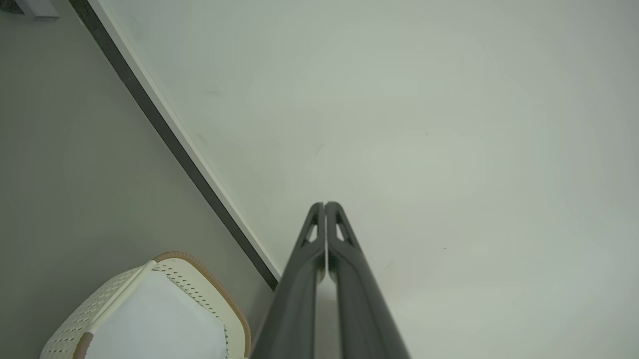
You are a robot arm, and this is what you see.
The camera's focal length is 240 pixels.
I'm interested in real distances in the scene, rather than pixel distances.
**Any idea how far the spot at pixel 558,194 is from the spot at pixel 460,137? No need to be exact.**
roughly 30 centimeters

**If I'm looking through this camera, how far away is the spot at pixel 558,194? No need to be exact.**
roughly 58 centimeters

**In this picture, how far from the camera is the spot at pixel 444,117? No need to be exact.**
roughly 52 centimeters

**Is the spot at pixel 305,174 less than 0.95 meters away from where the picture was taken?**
yes

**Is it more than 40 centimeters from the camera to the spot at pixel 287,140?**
yes

